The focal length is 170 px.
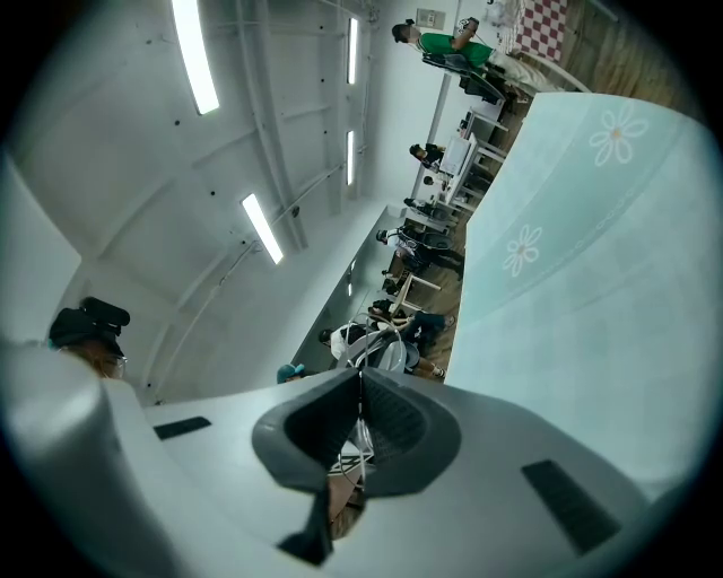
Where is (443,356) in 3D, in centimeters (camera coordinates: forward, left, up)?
(215.0, -116.0, -98.2)

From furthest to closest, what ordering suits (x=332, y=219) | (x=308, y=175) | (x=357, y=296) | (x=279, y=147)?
1. (x=357, y=296)
2. (x=332, y=219)
3. (x=308, y=175)
4. (x=279, y=147)

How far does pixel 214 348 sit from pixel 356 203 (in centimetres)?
510.2

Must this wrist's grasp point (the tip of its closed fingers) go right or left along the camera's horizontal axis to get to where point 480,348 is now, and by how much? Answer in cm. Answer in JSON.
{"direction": "right", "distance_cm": 33.5}

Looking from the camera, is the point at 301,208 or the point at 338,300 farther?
the point at 338,300

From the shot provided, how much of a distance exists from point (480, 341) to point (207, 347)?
3869 millimetres

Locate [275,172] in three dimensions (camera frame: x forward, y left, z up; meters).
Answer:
(2.368, 1.419, 1.902)

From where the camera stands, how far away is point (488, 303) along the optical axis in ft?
1.452

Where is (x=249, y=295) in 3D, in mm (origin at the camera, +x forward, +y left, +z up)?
(3147, 2280, -190)

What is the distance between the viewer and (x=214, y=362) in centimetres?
246.4

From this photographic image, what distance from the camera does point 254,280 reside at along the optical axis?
317.5 cm

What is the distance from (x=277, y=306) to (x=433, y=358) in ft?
9.740

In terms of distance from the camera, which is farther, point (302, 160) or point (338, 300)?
point (338, 300)

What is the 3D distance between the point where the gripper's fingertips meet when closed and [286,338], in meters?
3.271

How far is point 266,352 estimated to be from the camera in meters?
2.770

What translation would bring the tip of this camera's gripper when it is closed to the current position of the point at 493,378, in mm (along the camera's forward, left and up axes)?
(192, -305, -156)

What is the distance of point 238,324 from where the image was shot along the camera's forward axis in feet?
9.502

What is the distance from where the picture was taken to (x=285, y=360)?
2755 mm

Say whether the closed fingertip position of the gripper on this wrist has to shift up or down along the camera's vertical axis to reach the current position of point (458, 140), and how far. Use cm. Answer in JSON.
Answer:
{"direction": "up", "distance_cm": 165.4}

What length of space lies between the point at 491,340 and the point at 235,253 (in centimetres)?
346.8

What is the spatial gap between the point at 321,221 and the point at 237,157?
264.9 cm

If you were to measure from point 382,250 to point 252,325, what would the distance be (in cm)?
415.5

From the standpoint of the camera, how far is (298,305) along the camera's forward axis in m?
3.278

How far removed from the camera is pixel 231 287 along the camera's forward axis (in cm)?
266.8

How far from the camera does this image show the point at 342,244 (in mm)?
4125

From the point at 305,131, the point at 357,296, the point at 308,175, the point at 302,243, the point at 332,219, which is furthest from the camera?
the point at 357,296

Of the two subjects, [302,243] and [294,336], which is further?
[302,243]
